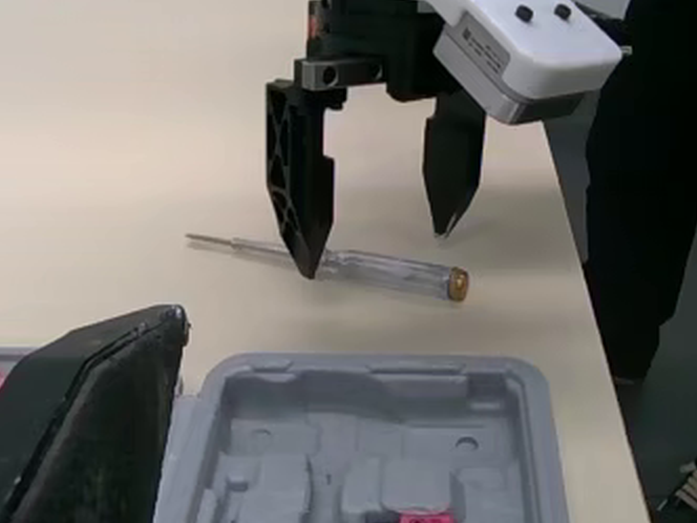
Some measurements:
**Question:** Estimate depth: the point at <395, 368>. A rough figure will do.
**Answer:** 0.29 m

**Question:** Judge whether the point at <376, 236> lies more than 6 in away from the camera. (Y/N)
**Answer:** Y

